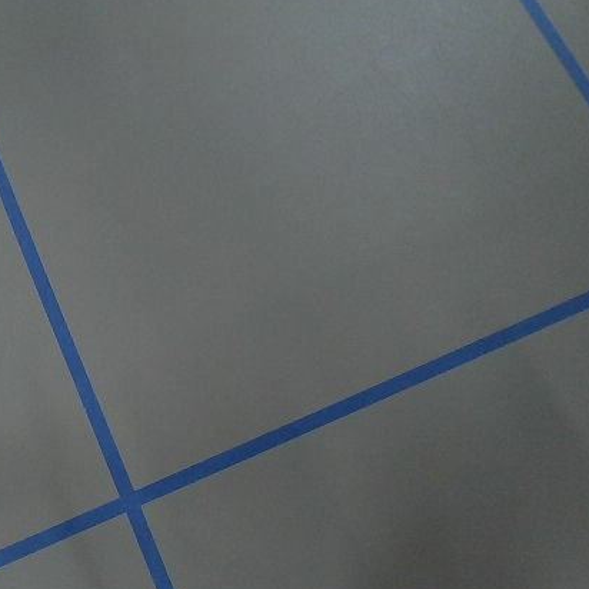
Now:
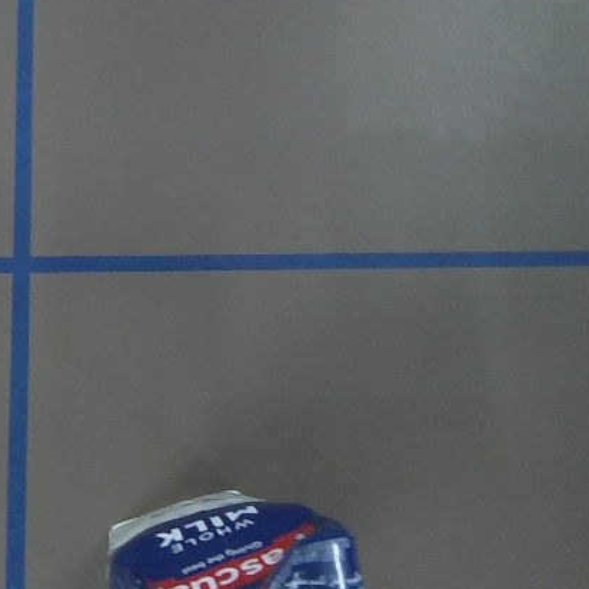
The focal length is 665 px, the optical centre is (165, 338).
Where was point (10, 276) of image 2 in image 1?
[125, 516]
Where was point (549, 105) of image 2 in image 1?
[530, 151]
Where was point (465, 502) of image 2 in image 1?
out of view
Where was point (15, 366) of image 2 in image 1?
out of view
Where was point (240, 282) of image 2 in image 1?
[323, 438]
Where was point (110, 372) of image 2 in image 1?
[245, 567]
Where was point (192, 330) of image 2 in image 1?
[299, 500]
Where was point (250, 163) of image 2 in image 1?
[286, 324]
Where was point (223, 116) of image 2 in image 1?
[245, 291]
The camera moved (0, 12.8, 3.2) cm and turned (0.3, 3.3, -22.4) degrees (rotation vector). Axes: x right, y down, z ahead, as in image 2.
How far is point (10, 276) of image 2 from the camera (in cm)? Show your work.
In image 1: (125, 516)
Lens distortion: small
Without the rotation = (125, 516) rotated by (-0.3, -3.3, 22.4) degrees = (21, 485)
Parallax in y = 485 - 276 = 209 px
Pixels from centre = 485 - 338 = 147 px
Depth = (focal length * move down - pixels from centre * move ahead) / parallax = (665 * 12.8 - 147 * 3.2) / 209 = (8512 - 470.4) / 209 = 8041.6 / 209 = 38.5 cm
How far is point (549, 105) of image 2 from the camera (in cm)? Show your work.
In image 1: (530, 151)
Lens distortion: small
Without the rotation = (530, 151) rotated by (-0.3, -3.3, 22.4) degrees = (523, 301)
Parallax in y = 301 - 105 = 196 px
Pixels from centre = 301 - 338 = -37 px
Depth = (focal length * move down - pixels from centre * move ahead) / parallax = (665 * 12.8 - (-37) * 3.2) / 196 = (8512 - (-118.4)) / 196 = 8630.4 / 196 = 44.0 cm
